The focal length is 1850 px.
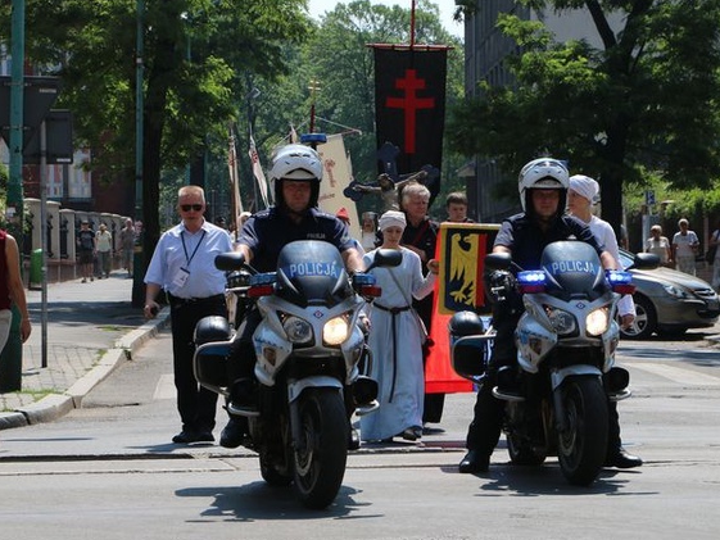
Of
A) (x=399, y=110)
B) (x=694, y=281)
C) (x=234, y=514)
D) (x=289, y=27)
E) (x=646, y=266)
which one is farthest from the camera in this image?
(x=289, y=27)

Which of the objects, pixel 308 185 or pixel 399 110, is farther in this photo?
pixel 399 110

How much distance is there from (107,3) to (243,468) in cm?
2686

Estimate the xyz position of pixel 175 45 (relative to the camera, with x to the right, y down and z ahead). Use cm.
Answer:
(-357, -434, 3578)

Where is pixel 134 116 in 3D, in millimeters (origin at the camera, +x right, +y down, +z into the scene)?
(-4798, -3271, 39354)

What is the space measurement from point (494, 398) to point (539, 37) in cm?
3262

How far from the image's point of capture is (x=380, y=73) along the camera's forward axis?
21666 mm

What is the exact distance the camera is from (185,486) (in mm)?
9747

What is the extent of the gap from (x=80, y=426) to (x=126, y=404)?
6.98 feet

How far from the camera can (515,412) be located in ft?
33.4

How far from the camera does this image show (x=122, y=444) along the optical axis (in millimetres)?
12444

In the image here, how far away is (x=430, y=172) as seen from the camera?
19927mm

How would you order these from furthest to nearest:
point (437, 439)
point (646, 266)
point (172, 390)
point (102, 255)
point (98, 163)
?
point (102, 255), point (98, 163), point (172, 390), point (437, 439), point (646, 266)

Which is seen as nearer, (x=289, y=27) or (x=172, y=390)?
(x=172, y=390)

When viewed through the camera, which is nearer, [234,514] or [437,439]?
[234,514]

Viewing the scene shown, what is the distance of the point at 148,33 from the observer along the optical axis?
118 ft

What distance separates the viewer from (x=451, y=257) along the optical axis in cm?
1350

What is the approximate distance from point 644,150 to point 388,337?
29040 millimetres

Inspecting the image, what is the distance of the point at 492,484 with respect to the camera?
9705mm

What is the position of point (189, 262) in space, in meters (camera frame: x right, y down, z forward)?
(-1.17, -0.05, 12.73)

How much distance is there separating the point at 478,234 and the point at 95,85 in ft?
82.7

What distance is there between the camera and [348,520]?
8152 mm

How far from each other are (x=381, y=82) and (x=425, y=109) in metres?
0.64
